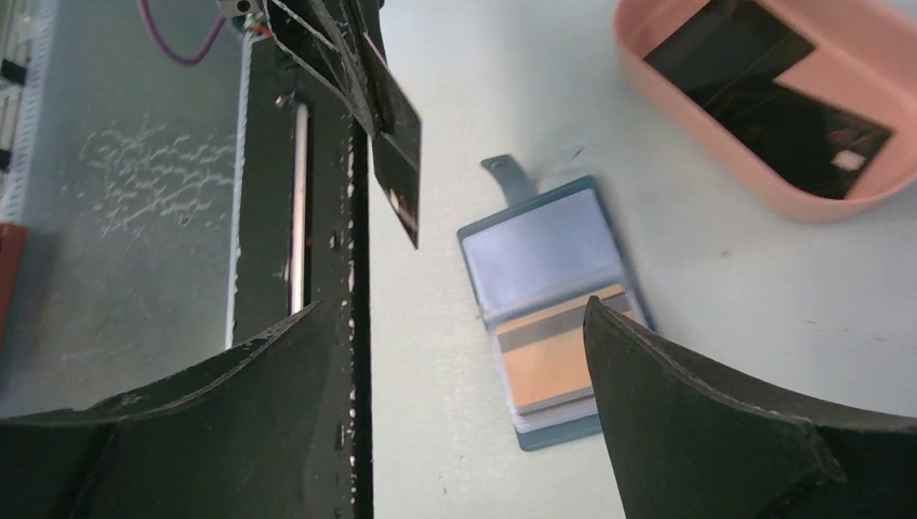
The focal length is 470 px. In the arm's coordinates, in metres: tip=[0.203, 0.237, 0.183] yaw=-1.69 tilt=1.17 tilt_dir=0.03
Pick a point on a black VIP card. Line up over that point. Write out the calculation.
Black VIP card: at (723, 56)
Spot straight below the gripper: (542, 344)
Gap right in the picture: about 0.126 m
Gap up in the picture: about 0.180 m
Picture right, in the arm's axes = (cos(yaw), sin(yaw)) = (cos(-1.69), sin(-1.69)) = (-0.119, -0.993)
Picture up, in the arm's axes = (-sin(yaw), cos(yaw)) = (0.993, -0.119)
Move = gap right * picture right + gap up * picture up = 0.126 * (-0.119, -0.993) + 0.180 * (0.993, -0.119) = (0.164, -0.147) m
Goal = tip + move = (0.203, 0.237) + (0.164, -0.147) = (0.367, 0.090) m
Distance to move = sqrt(0.164^2 + (-0.147)^2) = 0.220 m
Lined up to begin with (within 0.02 m)? 0.220 >= 0.02, so no
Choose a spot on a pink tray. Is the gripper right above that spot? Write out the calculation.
Pink tray: at (858, 72)
Spot straight below the gripper: (542, 344)
Gap right in the picture: about 0.194 m
Gap up in the picture: about 0.154 m
Picture right, in the arm's axes = (cos(yaw), sin(yaw)) = (cos(-1.69), sin(-1.69)) = (-0.119, -0.993)
Picture up, in the arm's axes = (-sin(yaw), cos(yaw)) = (0.993, -0.119)
Move = gap right * picture right + gap up * picture up = 0.194 * (-0.119, -0.993) + 0.154 * (0.993, -0.119) = (0.130, -0.211) m
Goal = tip + move = (0.203, 0.237) + (0.130, -0.211) = (0.333, 0.026) m
Distance to move = sqrt(0.130^2 + (-0.211)^2) = 0.248 m
Lined up (within 0.02 m)? 0.248 >= 0.02, so no
